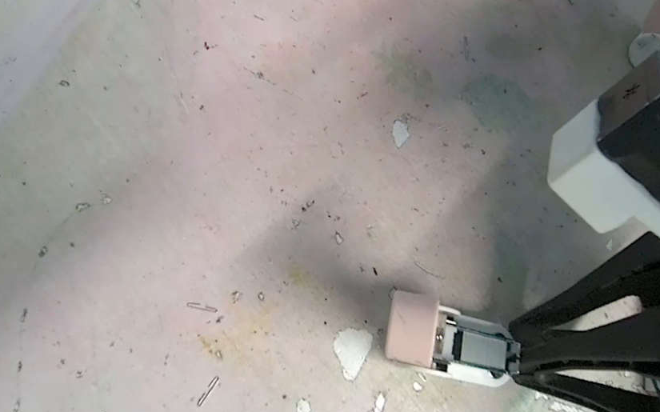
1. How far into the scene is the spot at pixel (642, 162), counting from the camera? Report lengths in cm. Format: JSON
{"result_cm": 16}
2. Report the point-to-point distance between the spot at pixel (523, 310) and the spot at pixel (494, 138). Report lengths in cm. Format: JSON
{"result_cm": 8}
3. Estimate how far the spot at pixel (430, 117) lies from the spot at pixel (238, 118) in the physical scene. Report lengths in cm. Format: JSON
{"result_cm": 10}
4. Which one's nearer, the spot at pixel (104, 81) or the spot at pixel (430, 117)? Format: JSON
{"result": "spot at pixel (104, 81)"}
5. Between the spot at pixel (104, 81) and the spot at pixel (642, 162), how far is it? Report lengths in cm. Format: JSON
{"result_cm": 20}
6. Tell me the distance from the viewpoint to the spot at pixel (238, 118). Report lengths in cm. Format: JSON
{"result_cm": 24}
